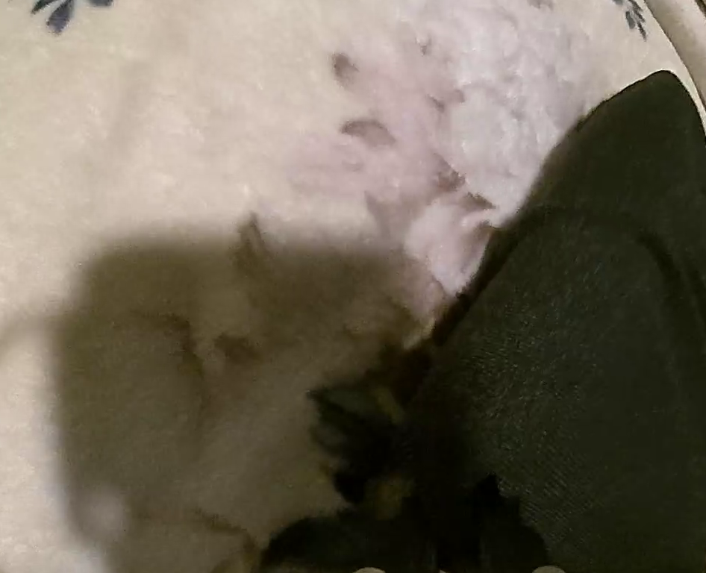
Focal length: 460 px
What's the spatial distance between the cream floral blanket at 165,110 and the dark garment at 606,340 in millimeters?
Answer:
182
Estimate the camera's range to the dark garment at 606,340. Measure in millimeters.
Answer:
162
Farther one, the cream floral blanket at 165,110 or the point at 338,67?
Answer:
point at 338,67
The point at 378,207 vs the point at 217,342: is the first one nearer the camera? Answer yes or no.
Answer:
No.
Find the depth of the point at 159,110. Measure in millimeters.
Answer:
128
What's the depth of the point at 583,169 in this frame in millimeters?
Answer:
181
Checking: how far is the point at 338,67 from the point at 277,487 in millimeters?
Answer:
141
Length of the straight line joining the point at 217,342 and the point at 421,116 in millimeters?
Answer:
108
